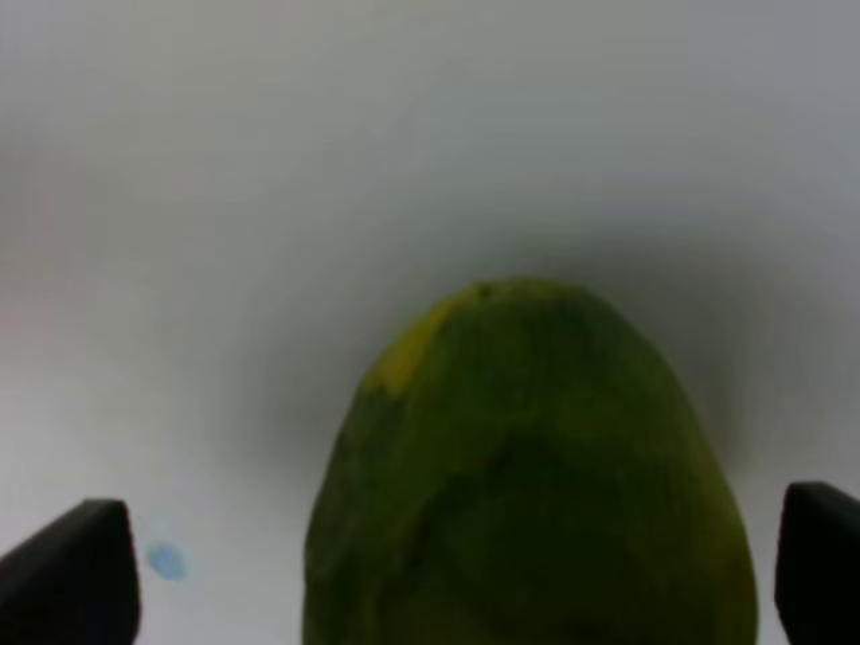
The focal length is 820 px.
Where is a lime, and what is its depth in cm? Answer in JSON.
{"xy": [524, 469], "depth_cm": 10.2}
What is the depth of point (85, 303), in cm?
15.3
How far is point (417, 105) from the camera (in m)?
0.14
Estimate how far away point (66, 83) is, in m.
0.14
